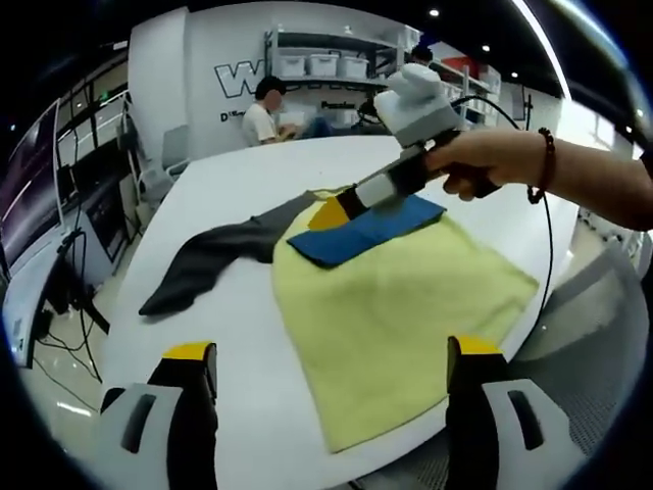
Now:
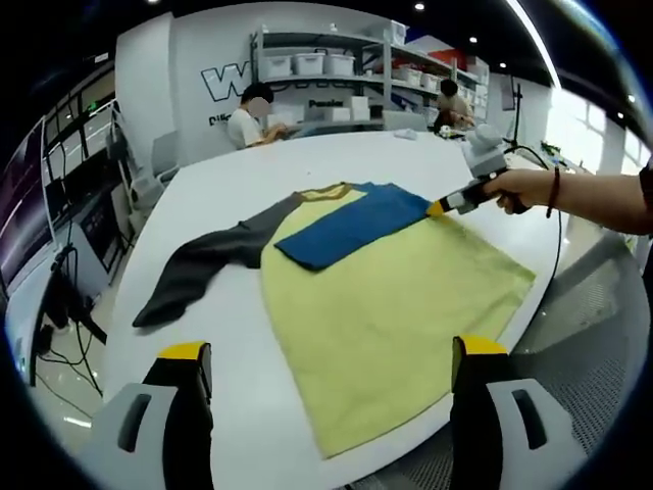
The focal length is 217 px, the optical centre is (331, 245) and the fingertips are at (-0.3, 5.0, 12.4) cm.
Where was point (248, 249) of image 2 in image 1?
[260, 244]
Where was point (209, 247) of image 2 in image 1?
[220, 240]
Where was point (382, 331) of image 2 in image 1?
[389, 330]
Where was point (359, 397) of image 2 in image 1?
[367, 394]
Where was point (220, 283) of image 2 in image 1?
[230, 276]
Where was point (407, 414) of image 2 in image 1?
[414, 411]
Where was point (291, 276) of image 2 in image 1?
[302, 272]
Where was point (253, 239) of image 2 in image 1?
[265, 234]
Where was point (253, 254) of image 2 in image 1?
[265, 249]
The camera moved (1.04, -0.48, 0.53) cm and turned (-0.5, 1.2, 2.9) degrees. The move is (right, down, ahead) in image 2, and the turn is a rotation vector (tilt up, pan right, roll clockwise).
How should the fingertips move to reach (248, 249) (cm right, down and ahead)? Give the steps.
In image 1: (260, 244)
Lens distortion: small
Corrected for the turn = (260, 244) rotated by (0.5, -1.2, -2.9) degrees = (255, 246)
Disparity in x = 255 - 248 = 7 px, too small to triangulate
Depth ≈ 30.6 cm
Right of the camera ≈ -12.3 cm
Down from the camera ≈ 0.7 cm
Offset = (right, down, depth) - fingertips = (-12.3, 0.7, 30.6) - (-0.3, 5.0, 12.4) = (-12.0, -4.3, 18.2) cm
Between the fingers? no
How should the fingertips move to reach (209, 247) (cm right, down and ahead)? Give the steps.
In image 1: (220, 240)
Lens distortion: too large to triangulate
Depth ≈ 30.5 cm
Right of the camera ≈ -19.3 cm
Down from the camera ≈ 0.4 cm
Offset = (right, down, depth) - fingertips = (-19.3, 0.4, 30.5) - (-0.3, 5.0, 12.4) = (-19.0, -4.6, 18.1) cm
Between the fingers? no
